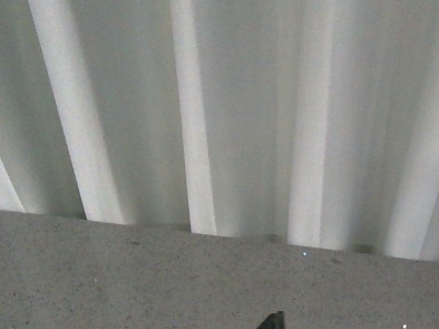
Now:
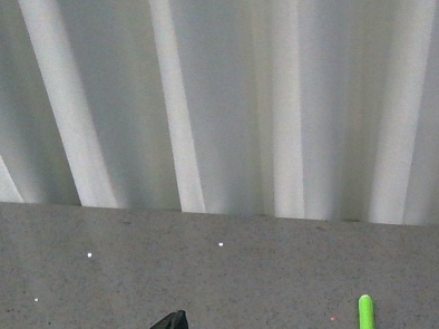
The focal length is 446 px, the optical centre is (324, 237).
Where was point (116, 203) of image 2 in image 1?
[123, 219]
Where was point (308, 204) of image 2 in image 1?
[323, 232]
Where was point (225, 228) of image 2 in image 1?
[237, 255]
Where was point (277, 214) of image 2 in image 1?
[291, 241]
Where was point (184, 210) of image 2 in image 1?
[194, 231]
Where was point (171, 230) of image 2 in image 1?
[180, 254]
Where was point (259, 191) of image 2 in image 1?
[272, 213]
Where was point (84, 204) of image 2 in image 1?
[89, 218]
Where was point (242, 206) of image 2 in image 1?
[254, 228]
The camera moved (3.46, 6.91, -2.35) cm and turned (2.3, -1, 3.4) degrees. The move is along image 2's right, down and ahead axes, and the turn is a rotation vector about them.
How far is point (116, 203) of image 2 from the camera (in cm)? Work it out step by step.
Same point in image 1: (123, 219)
Lens distortion: small
With the camera's turn undone = (123, 219) rotated by (-2.3, 1, -3.4) degrees = (132, 249)
Disparity in y = 249 − 203 = 46 px
Pixels from centre = 249 − 237 = 12 px
Depth = (focal length × move down − pixels from centre × move ahead) ÷ disparity = (446 × 6.91 − 12 × (-2.35)) ÷ 46 = (3081.86 − (-28.2)) ÷ 46 = 3110.06 ÷ 46 = 67.6 cm
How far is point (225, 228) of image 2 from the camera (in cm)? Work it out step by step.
Same point in image 1: (237, 255)
Lens distortion: small
With the camera's turn undone = (237, 255) rotated by (-2.3, 1, -3.4) degrees = (247, 278)
Disparity in y = 278 − 228 = 50 px
Pixels from centre = 278 − 237 = 41 px
Depth = (focal length × move down − pixels from centre × move ahead) ÷ disparity = (446 × 6.91 − 41 × (-2.35)) ÷ 50 = (3081.86 − (-96.35)) ÷ 50 = 3178.21 ÷ 50 = 63.6 cm
